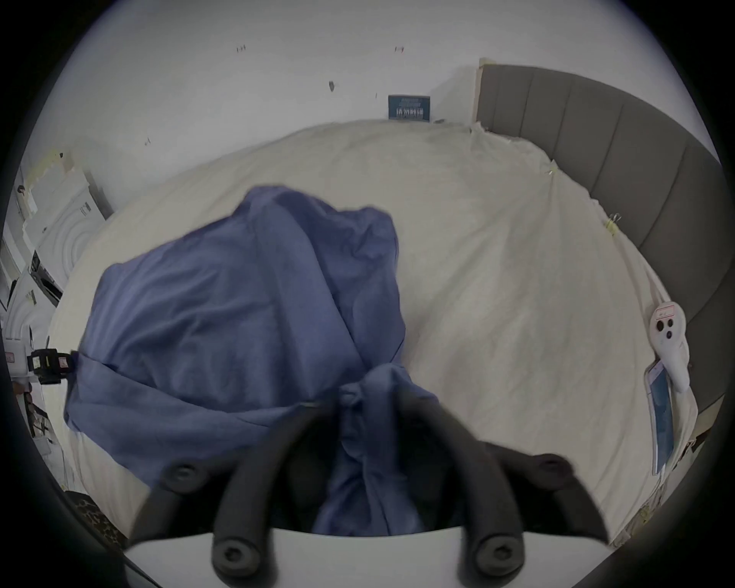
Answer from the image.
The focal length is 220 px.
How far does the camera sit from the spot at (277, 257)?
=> 19.3 centimeters
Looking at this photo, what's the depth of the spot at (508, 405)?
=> 13.2 centimeters
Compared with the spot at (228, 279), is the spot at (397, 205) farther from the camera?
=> yep
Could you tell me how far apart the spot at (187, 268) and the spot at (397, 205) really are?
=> 28.9 centimeters
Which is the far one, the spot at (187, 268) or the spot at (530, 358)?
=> the spot at (187, 268)
